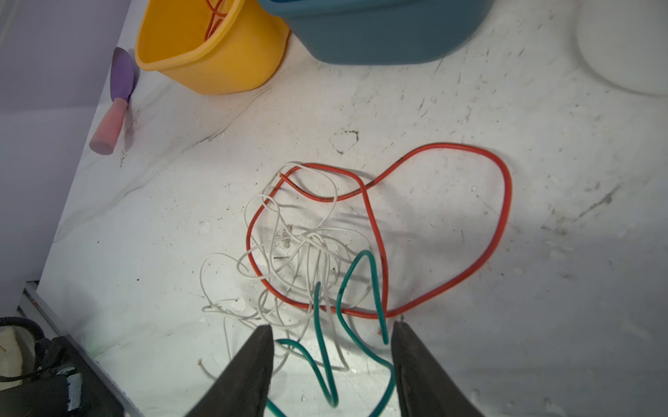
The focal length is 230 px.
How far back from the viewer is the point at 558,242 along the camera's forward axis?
0.116 metres

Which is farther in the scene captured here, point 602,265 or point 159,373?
point 159,373

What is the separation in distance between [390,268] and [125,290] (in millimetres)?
319

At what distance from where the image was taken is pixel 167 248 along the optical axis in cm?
25.9

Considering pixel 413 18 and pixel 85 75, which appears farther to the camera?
pixel 85 75

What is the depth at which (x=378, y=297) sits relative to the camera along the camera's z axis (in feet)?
0.466

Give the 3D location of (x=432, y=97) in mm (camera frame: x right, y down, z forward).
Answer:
(70, -66, 159)

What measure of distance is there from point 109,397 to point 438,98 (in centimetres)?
41.1

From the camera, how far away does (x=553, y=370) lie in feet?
0.355

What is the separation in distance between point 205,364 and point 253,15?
0.273m

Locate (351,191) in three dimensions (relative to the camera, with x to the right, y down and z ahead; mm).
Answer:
(16, -7, 173)

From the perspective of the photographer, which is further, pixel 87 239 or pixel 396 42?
pixel 87 239

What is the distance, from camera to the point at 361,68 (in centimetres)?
19.0

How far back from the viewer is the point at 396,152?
16.3 centimetres

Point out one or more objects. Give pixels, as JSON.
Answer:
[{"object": "red cable", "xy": [506, 195]}, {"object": "green cable", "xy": [365, 253]}]

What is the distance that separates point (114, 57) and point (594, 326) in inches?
25.75

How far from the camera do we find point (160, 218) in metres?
0.278

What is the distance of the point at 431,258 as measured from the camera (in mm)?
140
